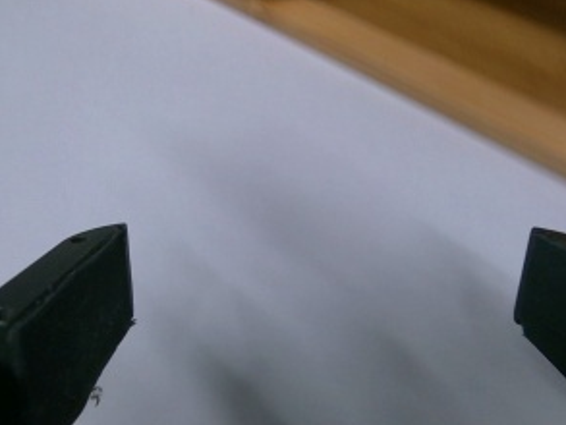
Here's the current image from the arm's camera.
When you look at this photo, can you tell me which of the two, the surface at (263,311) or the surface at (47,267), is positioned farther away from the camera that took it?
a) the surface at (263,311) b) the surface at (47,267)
a) the surface at (263,311)
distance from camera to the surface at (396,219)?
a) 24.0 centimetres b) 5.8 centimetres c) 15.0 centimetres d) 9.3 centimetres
c) 15.0 centimetres
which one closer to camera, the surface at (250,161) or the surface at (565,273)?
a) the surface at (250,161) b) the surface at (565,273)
b) the surface at (565,273)
